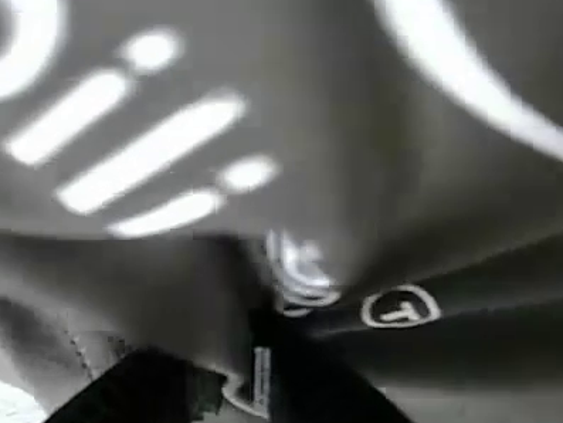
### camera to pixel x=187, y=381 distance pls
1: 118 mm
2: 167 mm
1

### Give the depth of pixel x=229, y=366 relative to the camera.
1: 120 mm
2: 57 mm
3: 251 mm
1

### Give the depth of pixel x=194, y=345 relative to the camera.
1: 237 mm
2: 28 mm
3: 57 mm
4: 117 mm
4

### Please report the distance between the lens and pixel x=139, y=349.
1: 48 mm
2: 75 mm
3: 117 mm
3

